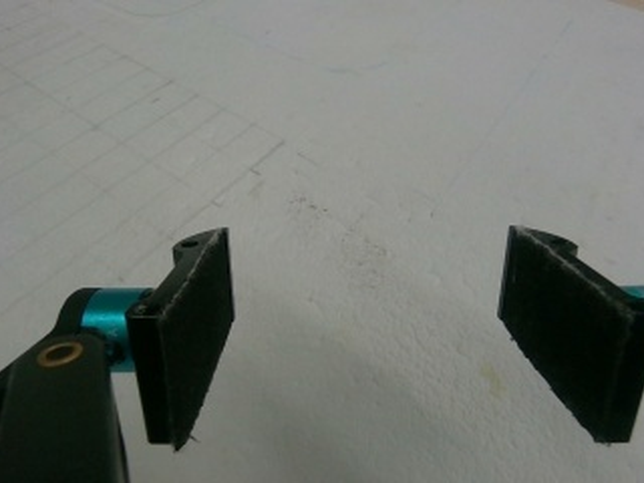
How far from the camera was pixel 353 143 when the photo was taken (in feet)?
0.679

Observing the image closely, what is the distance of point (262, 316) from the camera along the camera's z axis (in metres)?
0.152

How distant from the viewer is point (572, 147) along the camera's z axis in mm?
211

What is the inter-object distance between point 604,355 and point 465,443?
7.2 centimetres

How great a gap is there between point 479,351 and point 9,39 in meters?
0.302

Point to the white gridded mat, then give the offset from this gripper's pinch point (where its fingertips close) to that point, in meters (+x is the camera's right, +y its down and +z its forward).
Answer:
(349, 121), offset (0.005, -0.066, 0.104)

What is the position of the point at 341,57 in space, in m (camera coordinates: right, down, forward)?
(0.011, -0.106, 0.252)

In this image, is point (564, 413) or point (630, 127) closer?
point (564, 413)

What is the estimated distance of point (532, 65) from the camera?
0.254 meters

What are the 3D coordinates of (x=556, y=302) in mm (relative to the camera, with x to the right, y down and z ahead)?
(44, 12, 82)

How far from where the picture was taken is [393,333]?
149 mm

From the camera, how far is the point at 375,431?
0.426ft

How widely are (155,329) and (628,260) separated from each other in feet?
0.589

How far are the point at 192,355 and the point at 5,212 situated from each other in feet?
0.478

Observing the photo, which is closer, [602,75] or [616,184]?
[616,184]

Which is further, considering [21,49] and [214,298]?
[21,49]

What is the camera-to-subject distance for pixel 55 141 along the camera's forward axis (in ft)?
0.662

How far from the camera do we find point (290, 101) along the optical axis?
0.737 feet
